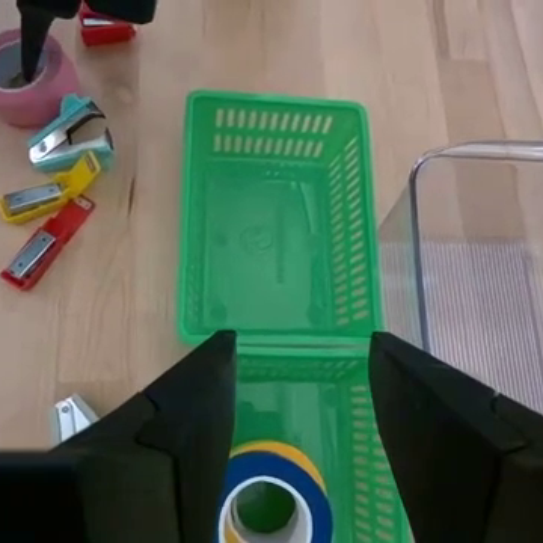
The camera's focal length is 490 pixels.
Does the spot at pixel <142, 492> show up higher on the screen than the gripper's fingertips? no
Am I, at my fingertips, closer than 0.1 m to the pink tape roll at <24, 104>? no
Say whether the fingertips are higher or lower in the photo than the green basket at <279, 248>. lower
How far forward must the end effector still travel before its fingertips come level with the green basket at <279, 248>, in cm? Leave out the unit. 22
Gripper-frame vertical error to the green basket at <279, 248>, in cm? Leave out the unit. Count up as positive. -5
